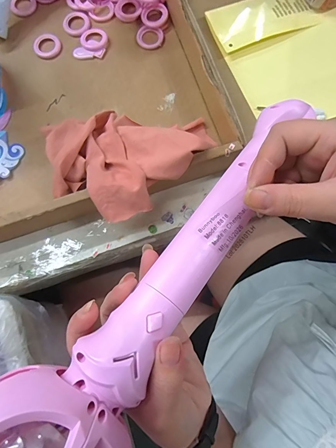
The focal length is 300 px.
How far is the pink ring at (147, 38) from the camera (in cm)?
42.6
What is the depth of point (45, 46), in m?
0.42
